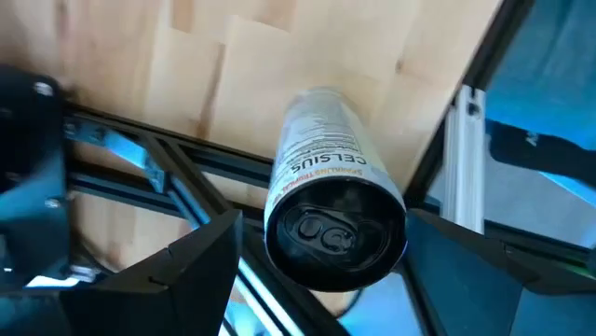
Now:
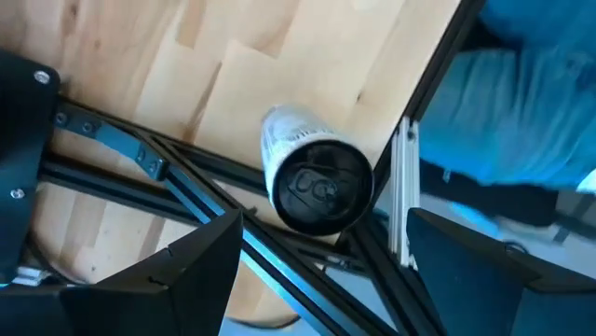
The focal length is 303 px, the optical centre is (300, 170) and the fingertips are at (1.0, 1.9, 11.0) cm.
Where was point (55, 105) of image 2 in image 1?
[62, 116]
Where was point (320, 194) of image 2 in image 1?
[333, 243]
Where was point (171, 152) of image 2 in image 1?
[177, 158]
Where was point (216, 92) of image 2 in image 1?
[225, 79]
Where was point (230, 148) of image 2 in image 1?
[250, 142]
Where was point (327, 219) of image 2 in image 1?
[343, 271]
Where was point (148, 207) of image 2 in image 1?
[172, 211]
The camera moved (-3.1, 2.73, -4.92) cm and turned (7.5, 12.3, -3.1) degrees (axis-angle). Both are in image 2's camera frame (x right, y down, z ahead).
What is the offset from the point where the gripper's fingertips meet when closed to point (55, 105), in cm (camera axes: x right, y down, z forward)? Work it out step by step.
In image 1: (62, 116)
Lens distortion: small
Without the rotation = (62, 116) rotated by (-7.5, -12.3, 3.1) degrees = (-57, 131)
Parallax in x = -57 − 55 = -112 px
Pixels from centre = -57 − 300 = -357 px
Depth = (focal length × move right − pixels from centre × move ahead) ÷ parallax = (303 × (-3.1) − (-357) × (-4.92)) ÷ (-112) = (-939.3 − 1756.44) ÷ (-112) = -2695.74 ÷ (-112) = 24.1 cm
Right of the camera ≈ -19.8 cm
Down from the camera ≈ -5.3 cm
From the fingertips = (right, down, depth) − fingertips = (-19.8, -5.3, 24.1) − (1.0, 1.9, 11.0) = (-20.8, -7.2, 13.1) cm
Between the fingers? no
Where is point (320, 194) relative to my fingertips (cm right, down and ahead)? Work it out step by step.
In image 1: (333, 243)
Lens distortion: small
Without the rotation = (333, 243) rotated by (-7.5, -12.3, 3.1) degrees = (262, 287)
Parallax in y = 287 − 194 = 93 px
Pixels from centre = 287 − 170 = 117 px
Depth = (focal length × move down − pixels from centre × move ahead) ÷ parallax = (303 × 2.73 − 117 × (-4.92)) ÷ 93 = (827.19 − (-575.64)) ÷ 93 = 1402.83 ÷ 93 = 15.1 cm
Right of the camera = (x − centre x) × depth ÷ focal length = (320 − 300) × 15.1 ÷ 303 = 1.0 cm
Down from the camera = (y − centre y) × depth ÷ focal length = (194 − 170) × 15.1 ÷ 303 = 1.2 cm
From the fingertips = (right, down, depth) − fingertips = (1.0, 1.2, 15.1) − (1.0, 1.9, 11.0) = (0.0, -0.7, 4.1) cm
Between the fingers? no
